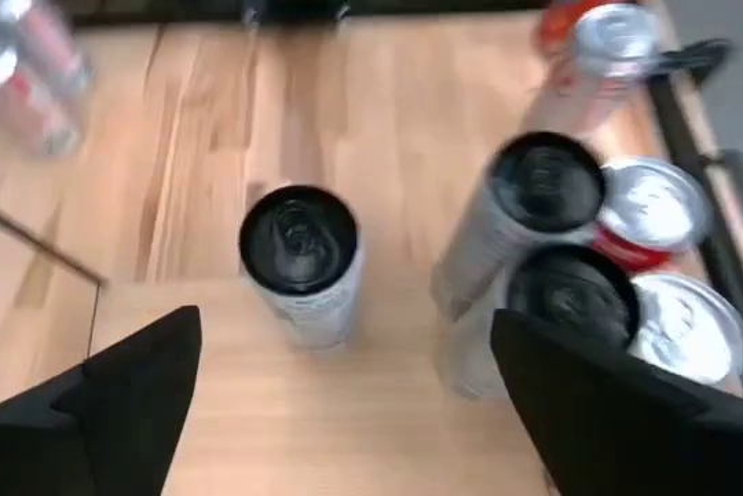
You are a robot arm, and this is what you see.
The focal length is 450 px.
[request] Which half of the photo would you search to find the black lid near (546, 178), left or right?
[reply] Right.
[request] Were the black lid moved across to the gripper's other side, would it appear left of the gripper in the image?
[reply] Yes.
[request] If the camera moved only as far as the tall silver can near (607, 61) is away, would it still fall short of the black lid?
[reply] No.
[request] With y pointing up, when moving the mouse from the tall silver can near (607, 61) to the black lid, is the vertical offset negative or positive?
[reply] Negative.
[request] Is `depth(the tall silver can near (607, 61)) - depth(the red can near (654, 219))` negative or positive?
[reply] Positive.
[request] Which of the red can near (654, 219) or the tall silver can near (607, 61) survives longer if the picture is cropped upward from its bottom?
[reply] The tall silver can.
